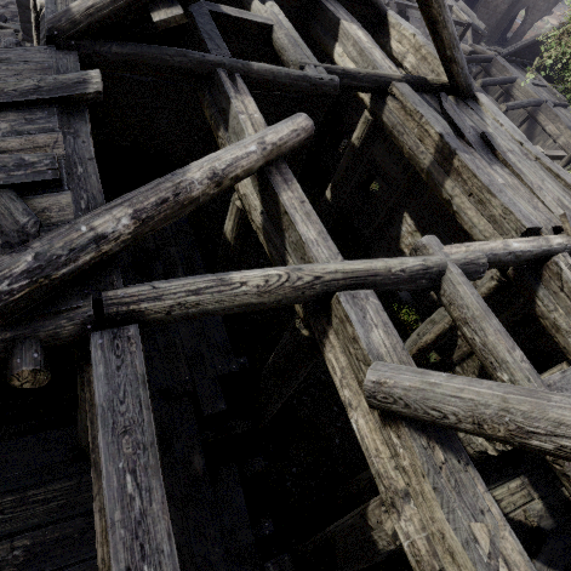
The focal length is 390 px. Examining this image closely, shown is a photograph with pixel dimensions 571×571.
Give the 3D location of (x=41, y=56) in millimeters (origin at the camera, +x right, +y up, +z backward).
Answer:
(-3331, 3109, -5260)

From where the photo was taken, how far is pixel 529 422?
2744 mm

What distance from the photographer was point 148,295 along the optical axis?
3.37 meters

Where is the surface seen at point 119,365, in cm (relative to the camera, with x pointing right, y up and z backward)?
(-133, -64, -300)

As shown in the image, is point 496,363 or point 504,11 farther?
point 504,11

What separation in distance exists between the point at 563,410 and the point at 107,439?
10.4ft

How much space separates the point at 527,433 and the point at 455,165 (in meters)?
5.80

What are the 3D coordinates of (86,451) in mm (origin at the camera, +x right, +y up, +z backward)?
(-2639, -2204, -4925)

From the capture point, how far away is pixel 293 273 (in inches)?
163

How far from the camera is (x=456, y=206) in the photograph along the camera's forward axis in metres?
7.38

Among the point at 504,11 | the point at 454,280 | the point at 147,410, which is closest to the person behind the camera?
the point at 147,410

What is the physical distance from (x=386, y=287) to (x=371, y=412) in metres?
1.56

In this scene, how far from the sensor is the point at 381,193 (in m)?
13.1

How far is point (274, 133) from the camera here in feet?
17.1

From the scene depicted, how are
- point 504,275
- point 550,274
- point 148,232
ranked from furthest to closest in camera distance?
point 504,275, point 550,274, point 148,232

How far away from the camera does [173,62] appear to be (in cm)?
634

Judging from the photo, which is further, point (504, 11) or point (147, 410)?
point (504, 11)

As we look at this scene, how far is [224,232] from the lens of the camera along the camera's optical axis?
21.7ft

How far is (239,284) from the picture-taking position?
3.76 metres

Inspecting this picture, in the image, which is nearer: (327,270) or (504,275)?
(327,270)

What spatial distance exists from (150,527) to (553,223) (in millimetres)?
7596

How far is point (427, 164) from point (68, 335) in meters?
7.14

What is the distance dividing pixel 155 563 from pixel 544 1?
57534 mm
